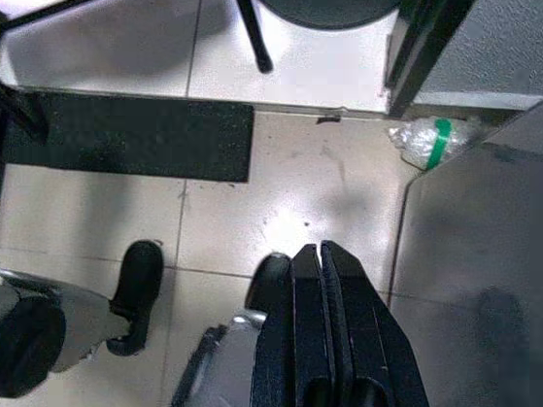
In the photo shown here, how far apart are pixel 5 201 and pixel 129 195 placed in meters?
0.233

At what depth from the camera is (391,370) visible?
6.8cm

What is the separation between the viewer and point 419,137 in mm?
579

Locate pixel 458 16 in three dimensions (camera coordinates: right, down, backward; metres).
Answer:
(0.170, -0.170, -0.351)

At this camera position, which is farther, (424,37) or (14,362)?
(424,37)

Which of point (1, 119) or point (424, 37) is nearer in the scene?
point (424, 37)

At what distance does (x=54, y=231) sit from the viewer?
696 mm

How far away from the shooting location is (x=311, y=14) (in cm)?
61.3

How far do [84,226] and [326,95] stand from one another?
469 mm

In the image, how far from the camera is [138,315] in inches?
24.74

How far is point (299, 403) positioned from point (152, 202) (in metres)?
0.654

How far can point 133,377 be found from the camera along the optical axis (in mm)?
658

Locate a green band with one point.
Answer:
[439,144]

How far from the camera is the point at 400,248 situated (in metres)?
0.578

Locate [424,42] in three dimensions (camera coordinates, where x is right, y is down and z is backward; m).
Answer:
(0.157, -0.165, -0.398)

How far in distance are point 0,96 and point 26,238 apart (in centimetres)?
24.5

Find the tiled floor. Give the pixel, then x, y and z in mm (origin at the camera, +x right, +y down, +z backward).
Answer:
(290, 188), at (32, -25, -652)

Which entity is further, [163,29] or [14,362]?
[163,29]

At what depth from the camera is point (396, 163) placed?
2.071 feet
